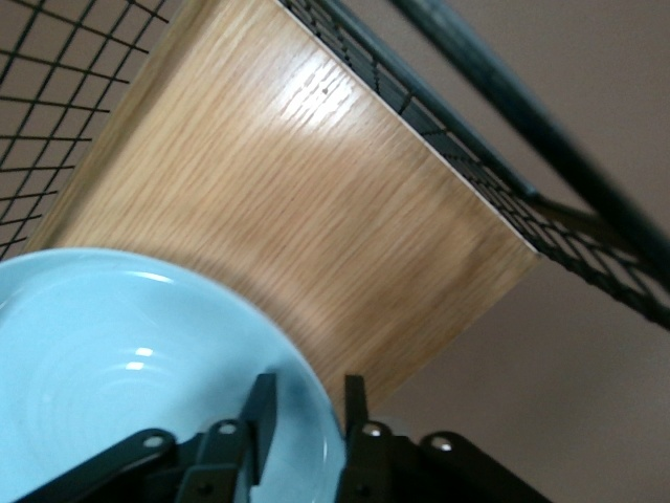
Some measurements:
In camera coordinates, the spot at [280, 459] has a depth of 6.7 in.
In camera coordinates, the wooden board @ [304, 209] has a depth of 5.9 in.
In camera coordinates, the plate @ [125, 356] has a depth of 6.5 in.
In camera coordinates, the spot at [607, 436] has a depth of 13.3 in.
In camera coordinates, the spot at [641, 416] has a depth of 13.1 in.
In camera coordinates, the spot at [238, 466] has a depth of 3.9 in.
